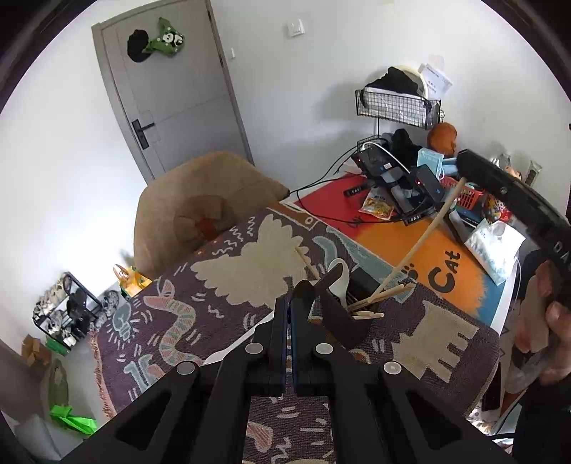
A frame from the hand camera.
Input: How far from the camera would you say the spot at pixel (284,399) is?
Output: approx. 287 mm
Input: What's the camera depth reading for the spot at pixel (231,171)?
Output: approx. 661 mm
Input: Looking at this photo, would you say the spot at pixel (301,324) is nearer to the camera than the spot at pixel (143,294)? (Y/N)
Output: Y
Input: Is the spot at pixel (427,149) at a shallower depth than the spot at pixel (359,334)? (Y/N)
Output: N
